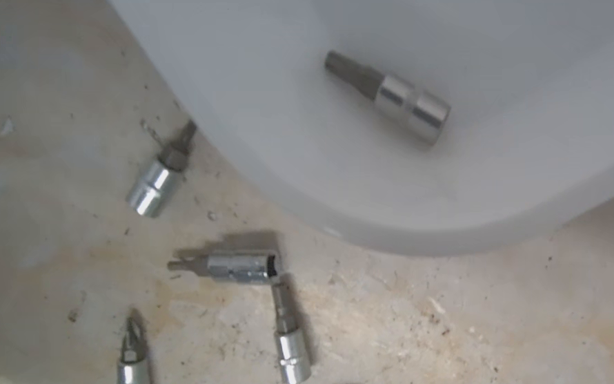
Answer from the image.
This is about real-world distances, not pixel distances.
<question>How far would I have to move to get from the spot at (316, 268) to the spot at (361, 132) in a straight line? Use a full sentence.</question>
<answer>The distance separating the spot at (316, 268) and the spot at (361, 132) is roughly 4.8 centimeters.</answer>
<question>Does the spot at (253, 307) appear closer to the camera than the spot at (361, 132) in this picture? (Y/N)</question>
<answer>N.</answer>
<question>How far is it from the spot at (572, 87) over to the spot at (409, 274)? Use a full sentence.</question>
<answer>The estimated distance from the spot at (409, 274) to the spot at (572, 87) is 7.5 centimeters.</answer>
